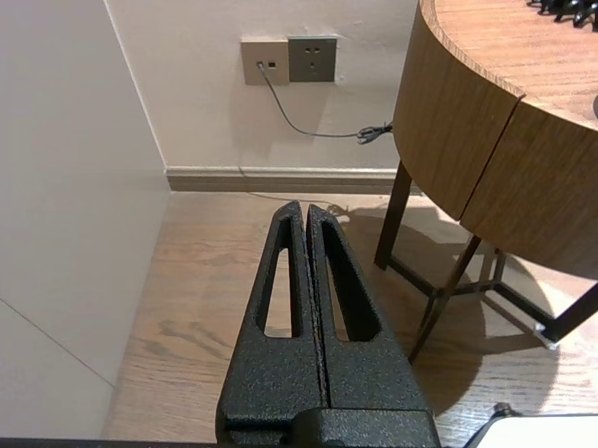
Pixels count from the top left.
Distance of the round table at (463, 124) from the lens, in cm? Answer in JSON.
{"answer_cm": 36.0}
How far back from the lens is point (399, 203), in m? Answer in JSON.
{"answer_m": 0.725}
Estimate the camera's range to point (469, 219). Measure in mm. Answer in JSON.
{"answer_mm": 411}
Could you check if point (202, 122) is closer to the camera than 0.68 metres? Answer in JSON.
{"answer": false}
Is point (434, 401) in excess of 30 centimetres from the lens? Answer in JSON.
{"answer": true}
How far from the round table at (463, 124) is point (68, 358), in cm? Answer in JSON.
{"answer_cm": 61.2}
